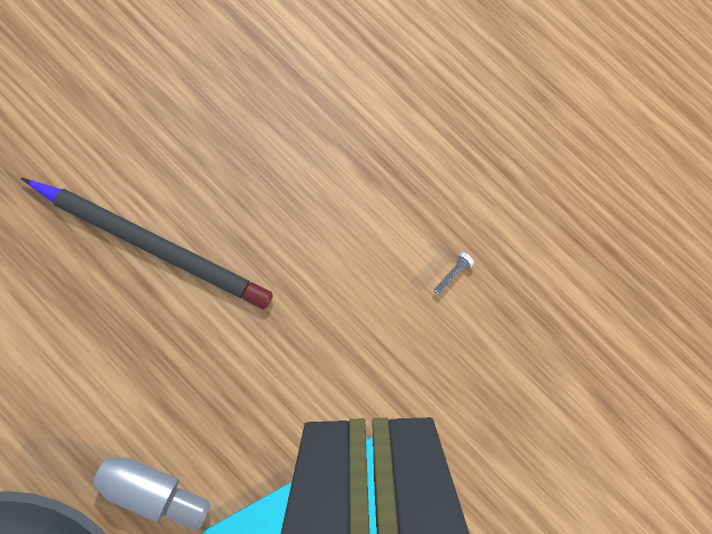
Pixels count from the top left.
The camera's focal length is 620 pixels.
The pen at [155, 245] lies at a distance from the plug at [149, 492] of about 8.8 cm.
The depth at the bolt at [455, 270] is 24.9 cm.
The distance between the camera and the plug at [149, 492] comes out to 20.7 cm.
